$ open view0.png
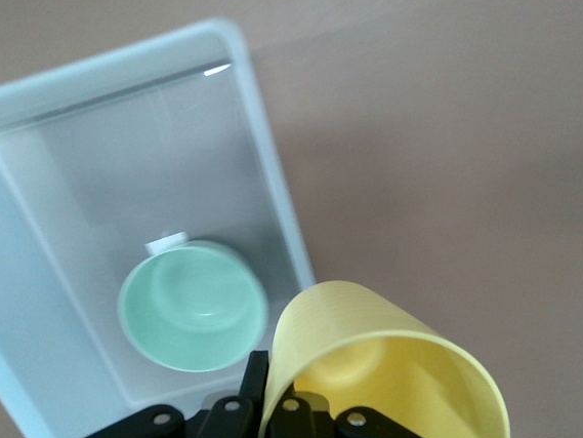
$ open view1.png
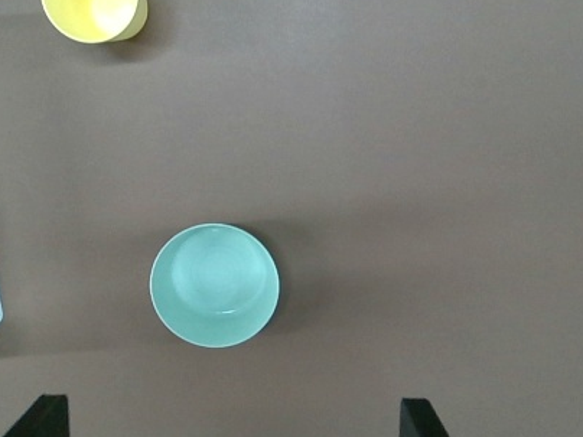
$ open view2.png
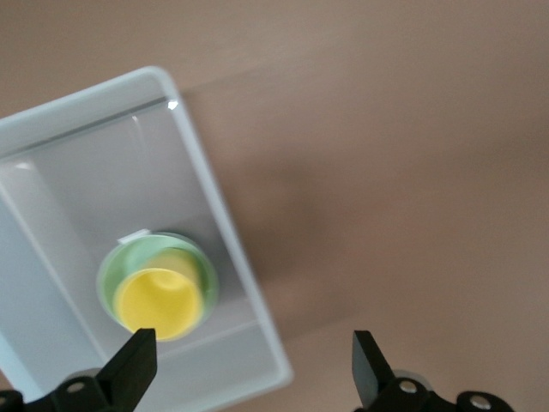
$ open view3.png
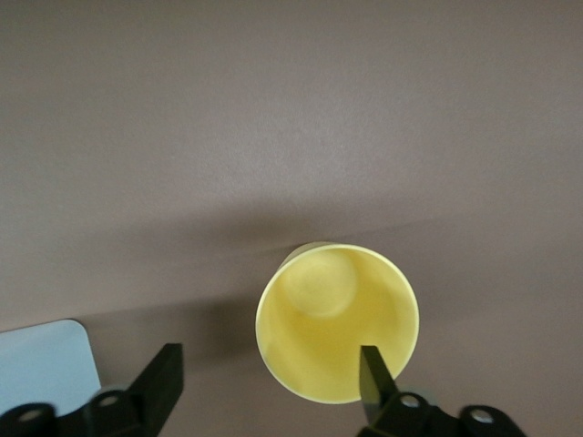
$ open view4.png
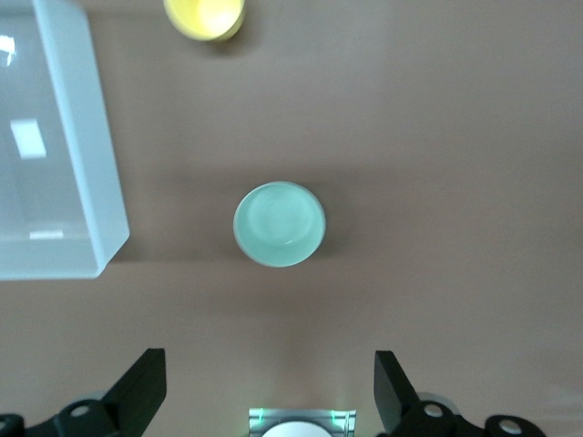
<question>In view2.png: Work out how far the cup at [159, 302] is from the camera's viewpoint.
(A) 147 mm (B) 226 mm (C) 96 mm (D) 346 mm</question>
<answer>D</answer>
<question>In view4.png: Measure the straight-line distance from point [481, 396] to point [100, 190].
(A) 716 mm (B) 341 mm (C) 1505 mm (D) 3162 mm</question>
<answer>A</answer>
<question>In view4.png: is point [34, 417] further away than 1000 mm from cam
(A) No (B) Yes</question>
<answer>A</answer>
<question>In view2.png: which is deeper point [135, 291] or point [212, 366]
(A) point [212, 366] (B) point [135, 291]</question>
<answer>A</answer>
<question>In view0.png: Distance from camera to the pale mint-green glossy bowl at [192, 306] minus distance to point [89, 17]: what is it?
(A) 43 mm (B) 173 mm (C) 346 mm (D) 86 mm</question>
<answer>D</answer>
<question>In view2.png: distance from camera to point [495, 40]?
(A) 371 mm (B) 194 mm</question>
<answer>A</answer>
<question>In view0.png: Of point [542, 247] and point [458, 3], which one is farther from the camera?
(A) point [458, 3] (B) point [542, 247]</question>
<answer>B</answer>
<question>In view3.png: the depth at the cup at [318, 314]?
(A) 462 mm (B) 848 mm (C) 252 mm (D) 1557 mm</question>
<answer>C</answer>
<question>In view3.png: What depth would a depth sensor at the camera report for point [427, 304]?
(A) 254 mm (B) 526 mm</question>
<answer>A</answer>
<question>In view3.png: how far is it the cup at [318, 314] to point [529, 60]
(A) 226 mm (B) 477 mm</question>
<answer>A</answer>
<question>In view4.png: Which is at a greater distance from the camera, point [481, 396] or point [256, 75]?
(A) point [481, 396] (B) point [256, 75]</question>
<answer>A</answer>
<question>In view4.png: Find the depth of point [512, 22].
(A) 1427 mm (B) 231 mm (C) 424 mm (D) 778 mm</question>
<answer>C</answer>
